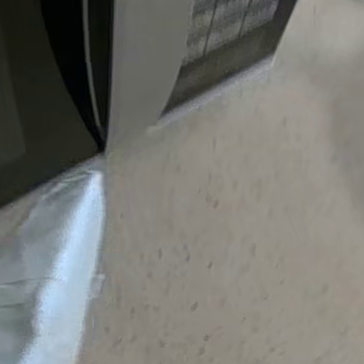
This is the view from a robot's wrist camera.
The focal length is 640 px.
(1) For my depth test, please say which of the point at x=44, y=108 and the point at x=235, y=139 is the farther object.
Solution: The point at x=235, y=139.
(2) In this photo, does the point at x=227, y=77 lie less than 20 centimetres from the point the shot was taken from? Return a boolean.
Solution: False
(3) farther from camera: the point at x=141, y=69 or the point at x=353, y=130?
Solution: The point at x=353, y=130.
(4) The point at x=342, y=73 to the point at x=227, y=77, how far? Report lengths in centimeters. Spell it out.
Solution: Ten centimetres.
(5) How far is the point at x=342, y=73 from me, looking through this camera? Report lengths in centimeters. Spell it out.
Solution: Forty-one centimetres.
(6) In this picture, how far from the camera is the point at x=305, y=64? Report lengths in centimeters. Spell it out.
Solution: Forty-one centimetres.
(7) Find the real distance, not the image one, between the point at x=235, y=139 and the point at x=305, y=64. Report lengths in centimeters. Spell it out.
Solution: Seven centimetres.
